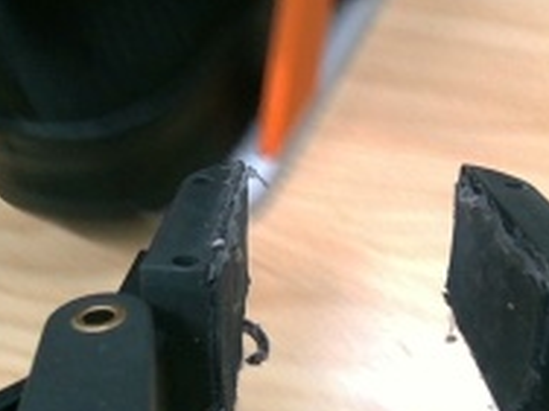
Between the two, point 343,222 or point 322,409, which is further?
point 343,222

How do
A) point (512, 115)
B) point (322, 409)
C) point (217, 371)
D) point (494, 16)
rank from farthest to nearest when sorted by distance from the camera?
point (494, 16) → point (512, 115) → point (322, 409) → point (217, 371)

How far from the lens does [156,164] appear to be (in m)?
0.20

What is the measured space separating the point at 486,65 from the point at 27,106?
6.96 inches

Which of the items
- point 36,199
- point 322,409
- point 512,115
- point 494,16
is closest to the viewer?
point 322,409

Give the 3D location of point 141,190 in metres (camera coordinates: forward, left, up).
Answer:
(0.205, 0.042, 0.005)

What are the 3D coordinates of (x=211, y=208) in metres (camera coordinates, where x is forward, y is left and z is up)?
(0.090, 0.009, 0.000)

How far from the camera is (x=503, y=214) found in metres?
0.09

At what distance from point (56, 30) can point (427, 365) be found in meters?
0.14

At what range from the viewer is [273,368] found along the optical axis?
0.19 metres

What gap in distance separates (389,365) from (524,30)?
0.544ft

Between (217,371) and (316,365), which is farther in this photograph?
(316,365)

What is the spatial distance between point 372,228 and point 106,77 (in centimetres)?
9.8

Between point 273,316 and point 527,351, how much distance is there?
128 millimetres

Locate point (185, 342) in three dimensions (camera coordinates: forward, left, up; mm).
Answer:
(77, 11, -16)

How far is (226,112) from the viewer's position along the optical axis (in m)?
0.22

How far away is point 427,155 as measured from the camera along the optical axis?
232mm

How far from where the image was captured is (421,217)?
0.706 feet

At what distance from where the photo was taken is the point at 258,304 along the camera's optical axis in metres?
0.20

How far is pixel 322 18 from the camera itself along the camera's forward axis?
222 millimetres

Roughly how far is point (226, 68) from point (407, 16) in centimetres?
11.2

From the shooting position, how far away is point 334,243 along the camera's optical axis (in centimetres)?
21.4

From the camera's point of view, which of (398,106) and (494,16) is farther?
(494,16)
